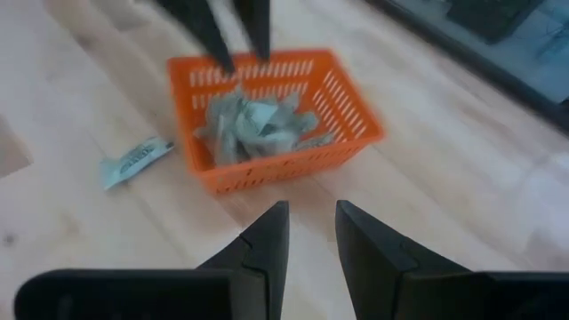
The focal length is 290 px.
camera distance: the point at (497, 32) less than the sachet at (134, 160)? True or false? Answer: False
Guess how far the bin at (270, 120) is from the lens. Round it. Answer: About 0.24 m
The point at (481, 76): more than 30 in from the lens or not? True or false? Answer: False
